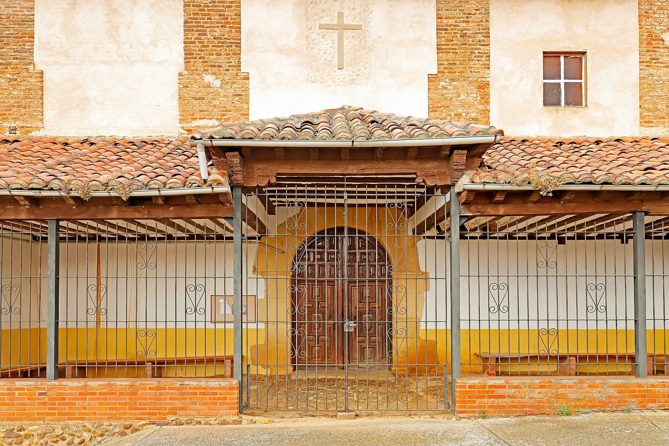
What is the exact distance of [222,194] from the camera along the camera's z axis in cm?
607

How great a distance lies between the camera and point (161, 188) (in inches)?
235

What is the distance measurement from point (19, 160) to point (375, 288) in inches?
215

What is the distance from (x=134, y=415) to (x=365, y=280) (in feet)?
14.9

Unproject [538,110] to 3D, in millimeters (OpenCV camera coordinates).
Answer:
(3451, -1899, 9484)

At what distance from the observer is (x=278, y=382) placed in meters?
8.35

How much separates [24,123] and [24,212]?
374cm

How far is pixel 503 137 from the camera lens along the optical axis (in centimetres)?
926

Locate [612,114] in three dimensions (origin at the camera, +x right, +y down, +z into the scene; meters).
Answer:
(4.71, -1.83, 9.48)

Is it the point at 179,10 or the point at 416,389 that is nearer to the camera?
the point at 416,389

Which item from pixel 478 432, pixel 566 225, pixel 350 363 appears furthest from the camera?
pixel 350 363

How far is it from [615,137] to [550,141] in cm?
119

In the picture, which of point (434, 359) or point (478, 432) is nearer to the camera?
point (478, 432)

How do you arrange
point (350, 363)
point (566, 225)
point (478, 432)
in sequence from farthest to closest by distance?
point (350, 363)
point (566, 225)
point (478, 432)

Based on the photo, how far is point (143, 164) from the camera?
23.2ft

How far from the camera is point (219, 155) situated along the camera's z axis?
19.9 feet

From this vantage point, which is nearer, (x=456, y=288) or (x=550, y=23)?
(x=456, y=288)

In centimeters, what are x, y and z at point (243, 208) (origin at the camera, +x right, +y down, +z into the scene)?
(-111, -17, 682)

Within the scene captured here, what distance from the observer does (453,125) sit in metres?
6.32

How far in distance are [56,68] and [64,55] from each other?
260 mm

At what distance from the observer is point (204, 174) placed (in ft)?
19.5

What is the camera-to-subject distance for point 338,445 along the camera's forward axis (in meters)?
5.30

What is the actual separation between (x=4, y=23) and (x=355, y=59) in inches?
231
